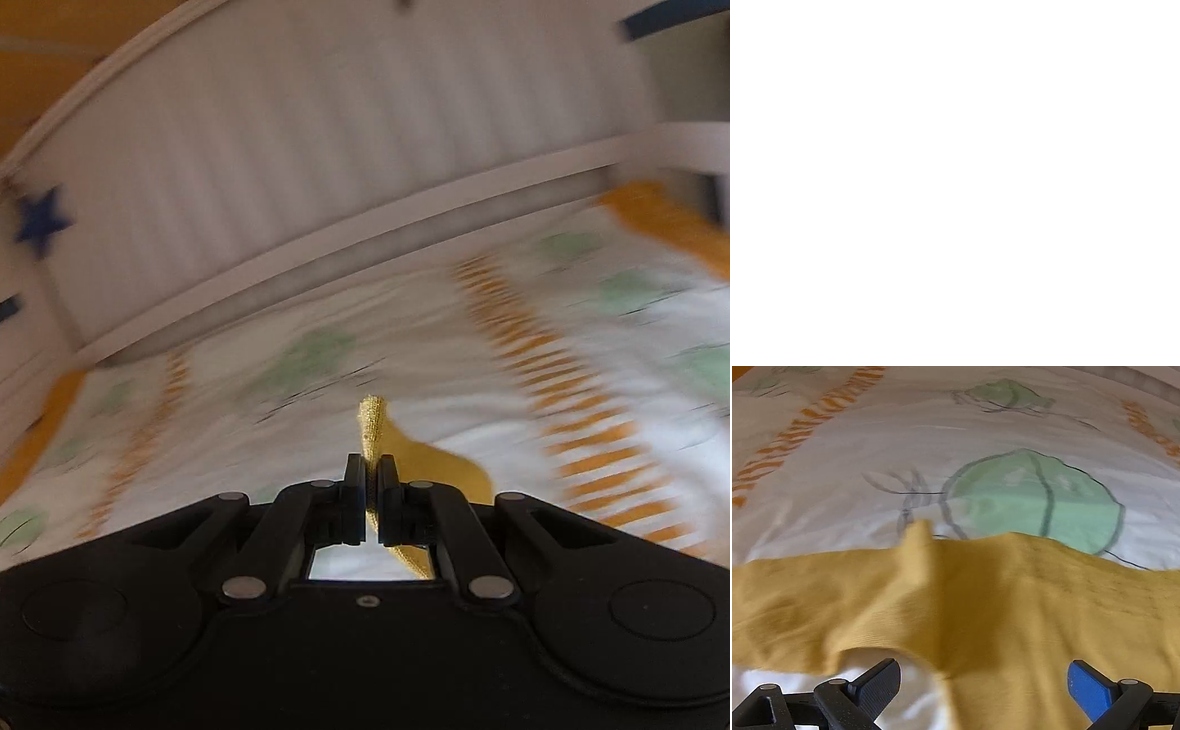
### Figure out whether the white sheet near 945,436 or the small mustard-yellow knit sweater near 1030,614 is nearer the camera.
small mustard-yellow knit sweater

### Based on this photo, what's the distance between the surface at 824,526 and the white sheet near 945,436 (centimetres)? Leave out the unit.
28.2

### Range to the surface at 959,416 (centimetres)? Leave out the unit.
58.0

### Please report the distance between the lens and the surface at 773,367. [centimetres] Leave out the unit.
69.2

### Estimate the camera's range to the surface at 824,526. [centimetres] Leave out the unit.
29.8

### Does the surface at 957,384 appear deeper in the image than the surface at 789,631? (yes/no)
Yes

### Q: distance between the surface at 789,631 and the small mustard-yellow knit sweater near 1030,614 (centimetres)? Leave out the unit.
18.3

